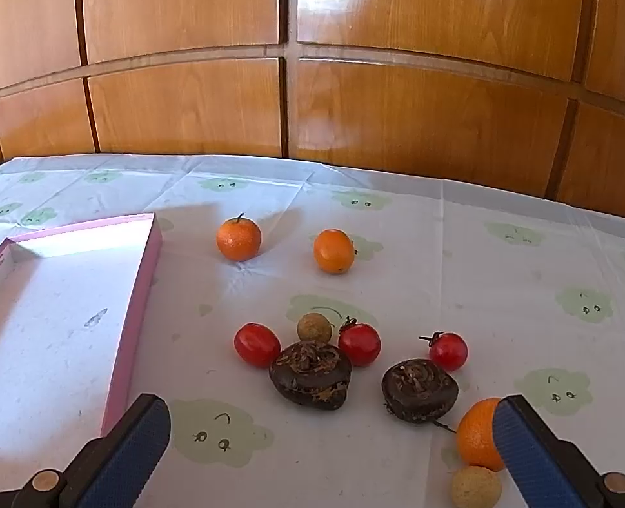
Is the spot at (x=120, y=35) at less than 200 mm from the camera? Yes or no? No.
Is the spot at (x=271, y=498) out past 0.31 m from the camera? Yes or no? No.
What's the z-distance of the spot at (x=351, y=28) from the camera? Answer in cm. 43 cm.
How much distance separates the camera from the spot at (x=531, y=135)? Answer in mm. 428 mm.
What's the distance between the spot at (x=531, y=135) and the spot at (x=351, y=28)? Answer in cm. 26 cm.
